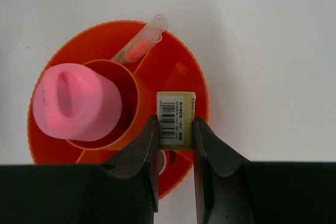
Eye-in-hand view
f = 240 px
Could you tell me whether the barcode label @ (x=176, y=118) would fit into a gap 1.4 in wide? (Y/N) Y
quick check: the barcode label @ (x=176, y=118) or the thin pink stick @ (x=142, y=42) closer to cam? Pretty sure it's the barcode label.
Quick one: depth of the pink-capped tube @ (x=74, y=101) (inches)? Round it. Looks like 5 in.
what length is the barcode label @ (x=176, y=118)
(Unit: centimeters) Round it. Roughly 3 cm at its longest.
